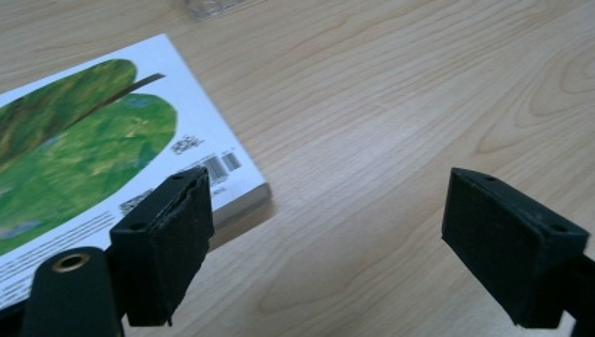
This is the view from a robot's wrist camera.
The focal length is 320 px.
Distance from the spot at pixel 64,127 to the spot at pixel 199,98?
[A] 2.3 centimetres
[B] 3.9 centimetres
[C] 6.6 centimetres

C

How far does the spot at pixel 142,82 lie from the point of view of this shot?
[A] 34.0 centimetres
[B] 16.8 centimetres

B

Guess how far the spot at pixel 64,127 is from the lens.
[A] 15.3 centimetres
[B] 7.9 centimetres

A

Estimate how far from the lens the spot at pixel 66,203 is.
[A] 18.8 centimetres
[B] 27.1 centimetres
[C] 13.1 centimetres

C

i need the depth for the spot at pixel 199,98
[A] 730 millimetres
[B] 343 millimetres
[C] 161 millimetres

C

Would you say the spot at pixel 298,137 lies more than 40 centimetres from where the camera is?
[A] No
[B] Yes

A

